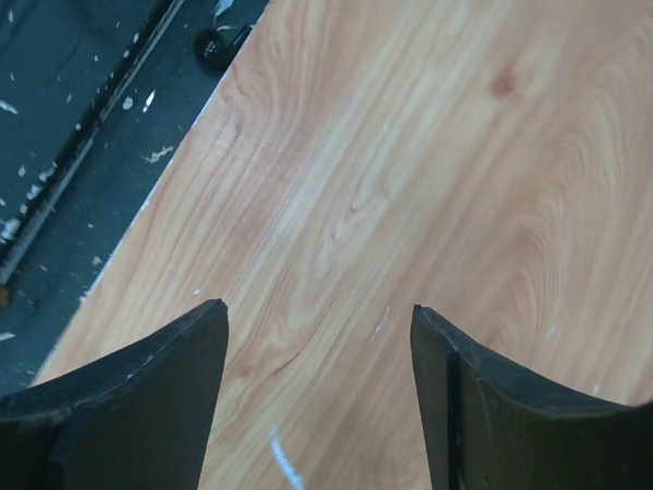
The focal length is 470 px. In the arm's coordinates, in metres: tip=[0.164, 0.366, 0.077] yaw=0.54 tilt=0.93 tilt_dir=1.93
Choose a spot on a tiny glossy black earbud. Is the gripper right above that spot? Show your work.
Tiny glossy black earbud: at (216, 54)
Spot straight below the gripper: (290, 305)
Error right in the picture ≈ -0.033 m
Error up in the picture ≈ 0.119 m
Picture right, in the arm's axes = (cos(yaw), sin(yaw)) = (cos(0.54), sin(0.54)) = (0.858, 0.514)
Picture up, in the arm's axes = (-sin(yaw), cos(yaw)) = (-0.514, 0.858)
Move = error right · picture right + error up · picture up = -0.033 · (0.858, 0.514) + 0.119 · (-0.514, 0.858) = (-0.089, 0.085) m
New position = tip + move = (0.164, 0.366) + (-0.089, 0.085) = (0.075, 0.451) m
Distance to move = √((-0.089)² + 0.085²) = 0.123 m
Lined up (within 0.02 m)? 0.123 ≥ 0.02, so no
